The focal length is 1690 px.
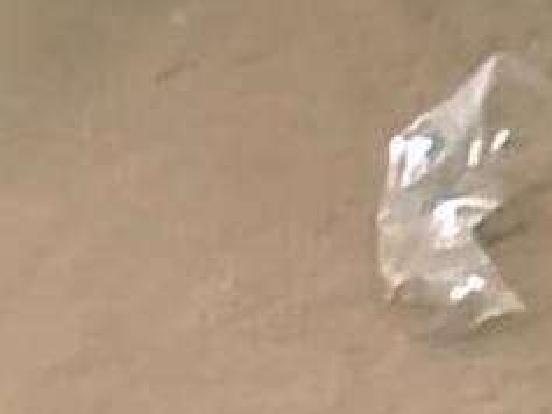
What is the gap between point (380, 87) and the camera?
666mm

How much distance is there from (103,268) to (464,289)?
0.457 ft

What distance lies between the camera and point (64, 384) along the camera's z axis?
2.135 ft

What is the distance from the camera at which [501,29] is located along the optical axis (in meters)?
0.671

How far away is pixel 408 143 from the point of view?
0.649 meters

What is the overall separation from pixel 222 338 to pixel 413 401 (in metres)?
0.079

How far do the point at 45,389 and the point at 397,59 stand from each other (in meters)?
0.189

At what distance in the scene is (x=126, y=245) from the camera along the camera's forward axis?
655 mm

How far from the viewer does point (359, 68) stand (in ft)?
2.186

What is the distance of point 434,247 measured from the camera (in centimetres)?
64.7

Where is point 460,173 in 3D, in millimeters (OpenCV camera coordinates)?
(71, -13, 648)

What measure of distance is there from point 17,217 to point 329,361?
0.437 feet

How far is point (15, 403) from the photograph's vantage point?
2.129ft

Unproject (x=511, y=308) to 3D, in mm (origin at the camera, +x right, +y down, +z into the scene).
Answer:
(90, 39, 639)

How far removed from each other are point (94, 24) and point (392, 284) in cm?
15.3

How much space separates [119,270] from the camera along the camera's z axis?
655 mm

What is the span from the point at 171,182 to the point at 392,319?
10.2 centimetres

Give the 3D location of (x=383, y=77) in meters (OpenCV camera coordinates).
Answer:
(0.042, -0.051, 0.666)
